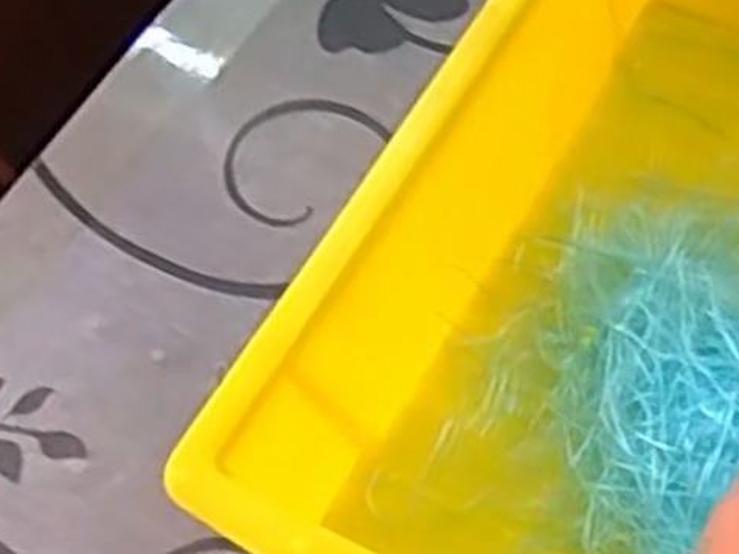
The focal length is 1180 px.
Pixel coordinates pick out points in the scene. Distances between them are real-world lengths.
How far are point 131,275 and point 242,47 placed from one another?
0.096 metres

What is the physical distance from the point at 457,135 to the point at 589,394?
0.081 metres

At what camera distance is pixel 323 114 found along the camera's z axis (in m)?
0.434

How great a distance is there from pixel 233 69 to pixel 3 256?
0.099m

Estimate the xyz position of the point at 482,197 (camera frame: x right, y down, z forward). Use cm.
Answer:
(3.4, -2.4, 35.8)

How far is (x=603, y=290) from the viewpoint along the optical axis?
13.30 inches

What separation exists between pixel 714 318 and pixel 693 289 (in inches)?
0.42

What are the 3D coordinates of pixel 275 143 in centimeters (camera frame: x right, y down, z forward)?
(-2.9, -4.5, 43.1)

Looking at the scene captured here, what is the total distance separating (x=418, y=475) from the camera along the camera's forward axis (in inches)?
13.90

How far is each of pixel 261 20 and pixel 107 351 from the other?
0.442 ft

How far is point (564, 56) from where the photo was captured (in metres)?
0.371

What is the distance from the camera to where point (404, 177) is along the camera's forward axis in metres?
0.324

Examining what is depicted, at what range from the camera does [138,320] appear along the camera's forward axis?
0.408 meters

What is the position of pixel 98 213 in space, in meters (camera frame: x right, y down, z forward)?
(-0.086, -0.020, 0.434)

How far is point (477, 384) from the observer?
361 millimetres

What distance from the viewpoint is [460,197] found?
0.348 metres

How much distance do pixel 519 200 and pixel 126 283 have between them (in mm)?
131

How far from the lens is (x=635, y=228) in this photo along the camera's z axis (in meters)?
0.338
